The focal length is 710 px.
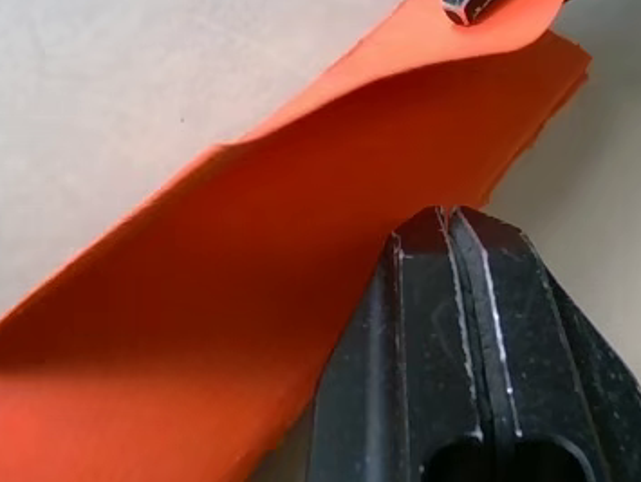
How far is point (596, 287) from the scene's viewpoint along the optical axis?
113 mm

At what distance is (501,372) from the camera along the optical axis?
2.42 inches

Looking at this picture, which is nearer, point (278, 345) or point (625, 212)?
point (278, 345)

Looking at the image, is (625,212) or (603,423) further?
(625,212)

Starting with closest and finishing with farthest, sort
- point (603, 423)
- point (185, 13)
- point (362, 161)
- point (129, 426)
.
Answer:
point (603, 423) → point (129, 426) → point (362, 161) → point (185, 13)

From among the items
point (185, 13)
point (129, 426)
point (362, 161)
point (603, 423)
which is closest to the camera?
point (603, 423)

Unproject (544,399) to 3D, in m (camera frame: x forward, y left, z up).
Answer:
(0.060, -0.019, -0.013)

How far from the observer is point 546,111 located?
0.402 feet

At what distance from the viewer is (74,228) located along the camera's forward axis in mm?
110

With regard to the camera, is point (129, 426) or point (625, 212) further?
point (625, 212)

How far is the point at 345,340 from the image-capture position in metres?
0.073

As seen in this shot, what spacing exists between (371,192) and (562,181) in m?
0.038

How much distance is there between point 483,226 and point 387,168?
28 millimetres

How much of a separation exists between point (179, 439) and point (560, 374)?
0.149ft

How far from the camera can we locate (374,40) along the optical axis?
12.3cm

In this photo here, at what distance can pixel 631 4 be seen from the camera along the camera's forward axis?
139 mm

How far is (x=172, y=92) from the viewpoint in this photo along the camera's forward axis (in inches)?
4.84

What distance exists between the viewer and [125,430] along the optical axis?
0.086 meters

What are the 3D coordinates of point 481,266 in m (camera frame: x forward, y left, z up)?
(0.073, -0.017, -0.003)

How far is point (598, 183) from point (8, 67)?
4.07 inches

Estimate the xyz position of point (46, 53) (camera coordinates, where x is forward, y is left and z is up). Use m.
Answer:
(0.125, 0.047, 0.032)

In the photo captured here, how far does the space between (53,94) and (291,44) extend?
41 mm
